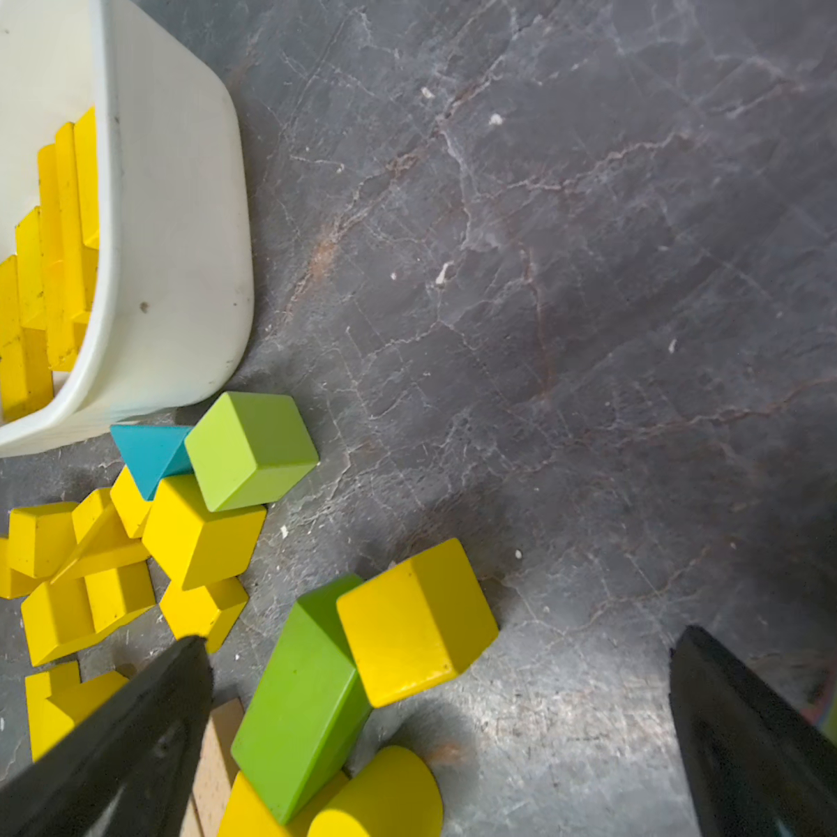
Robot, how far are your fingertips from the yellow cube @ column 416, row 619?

Distance is 2.9 cm.

